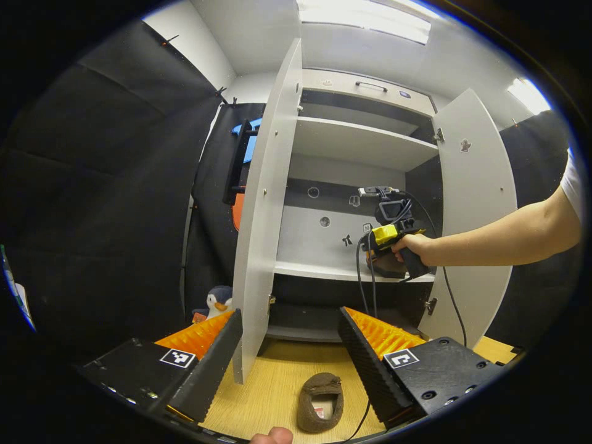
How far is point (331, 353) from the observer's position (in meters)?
0.47

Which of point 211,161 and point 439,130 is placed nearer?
point 439,130

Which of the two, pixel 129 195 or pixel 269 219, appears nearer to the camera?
pixel 269 219

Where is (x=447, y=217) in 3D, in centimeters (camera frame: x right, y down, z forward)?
(41.3, -1.6, 42.2)

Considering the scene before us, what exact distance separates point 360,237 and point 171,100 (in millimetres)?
1098

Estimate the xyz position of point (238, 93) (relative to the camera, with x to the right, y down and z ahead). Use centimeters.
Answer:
(-57.3, -147.9, 153.0)

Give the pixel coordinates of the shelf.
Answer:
(317,269)

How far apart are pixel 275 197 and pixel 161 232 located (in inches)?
27.11

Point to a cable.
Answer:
[374, 290]

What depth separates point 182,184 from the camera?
830mm

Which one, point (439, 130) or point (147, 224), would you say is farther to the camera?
point (147, 224)

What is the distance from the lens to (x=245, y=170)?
99.0 cm

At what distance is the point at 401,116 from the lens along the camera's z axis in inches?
20.58

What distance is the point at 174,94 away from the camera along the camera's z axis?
1.985ft

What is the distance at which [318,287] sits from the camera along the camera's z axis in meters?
0.67

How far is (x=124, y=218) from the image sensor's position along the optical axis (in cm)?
52.3

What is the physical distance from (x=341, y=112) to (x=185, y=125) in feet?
2.46

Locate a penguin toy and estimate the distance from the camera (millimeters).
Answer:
(217, 299), 464 millimeters

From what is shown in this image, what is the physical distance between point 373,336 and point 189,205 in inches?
41.89

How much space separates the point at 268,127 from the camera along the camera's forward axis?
208 millimetres
